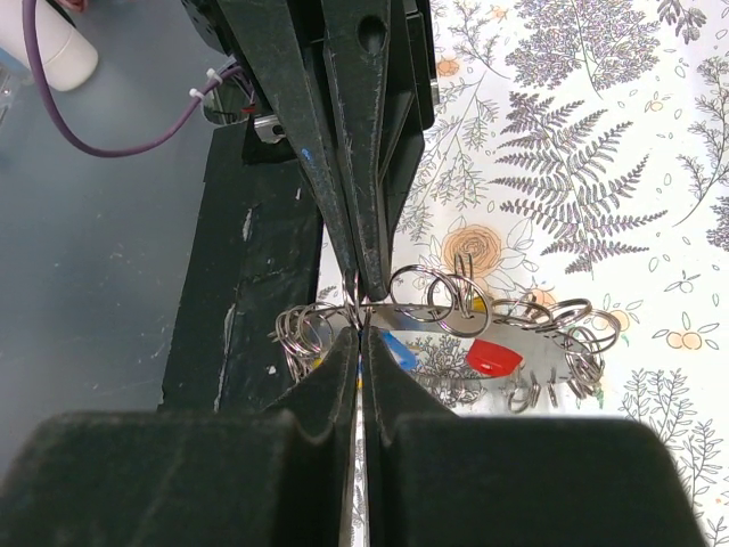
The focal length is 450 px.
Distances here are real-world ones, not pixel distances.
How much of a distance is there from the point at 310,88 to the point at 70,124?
562 mm

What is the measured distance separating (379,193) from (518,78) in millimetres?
268

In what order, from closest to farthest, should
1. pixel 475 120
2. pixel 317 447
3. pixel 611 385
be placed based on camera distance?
1. pixel 317 447
2. pixel 611 385
3. pixel 475 120

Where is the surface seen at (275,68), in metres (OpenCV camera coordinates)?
(-0.026, -0.062, 0.131)

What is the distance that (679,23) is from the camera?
0.320 metres

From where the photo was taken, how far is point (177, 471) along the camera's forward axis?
31 millimetres

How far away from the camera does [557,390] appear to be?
25.5cm

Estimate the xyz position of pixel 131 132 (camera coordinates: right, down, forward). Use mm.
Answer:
(-262, -163, 498)

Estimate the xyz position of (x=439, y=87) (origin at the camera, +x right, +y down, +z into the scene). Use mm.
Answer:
(62, -161, 375)

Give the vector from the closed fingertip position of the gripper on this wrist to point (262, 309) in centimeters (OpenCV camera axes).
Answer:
(-7.8, 0.5, 19.6)

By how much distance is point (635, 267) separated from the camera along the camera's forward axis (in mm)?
267

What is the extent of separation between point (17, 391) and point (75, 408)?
0.080 meters

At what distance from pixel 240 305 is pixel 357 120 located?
25.0cm

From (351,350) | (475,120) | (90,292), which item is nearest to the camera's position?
(351,350)

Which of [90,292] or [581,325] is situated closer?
[581,325]

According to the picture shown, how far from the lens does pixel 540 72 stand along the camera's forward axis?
34.3 centimetres

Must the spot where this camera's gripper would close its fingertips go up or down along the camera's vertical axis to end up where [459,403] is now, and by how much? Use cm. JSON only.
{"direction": "down", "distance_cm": 5.7}

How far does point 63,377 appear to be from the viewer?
38.8cm

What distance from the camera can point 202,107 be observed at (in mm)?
471

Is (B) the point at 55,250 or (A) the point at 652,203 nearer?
(A) the point at 652,203

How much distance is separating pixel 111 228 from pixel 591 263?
0.432 m

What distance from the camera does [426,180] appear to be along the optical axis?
0.340 meters

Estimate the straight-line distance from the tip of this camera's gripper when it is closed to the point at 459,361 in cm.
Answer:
14.7

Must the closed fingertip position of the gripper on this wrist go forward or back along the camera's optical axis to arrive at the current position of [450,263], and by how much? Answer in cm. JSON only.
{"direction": "forward", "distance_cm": 15.8}

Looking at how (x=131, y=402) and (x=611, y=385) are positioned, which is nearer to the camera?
(x=611, y=385)

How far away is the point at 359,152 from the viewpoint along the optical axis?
135mm

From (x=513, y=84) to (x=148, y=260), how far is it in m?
0.347
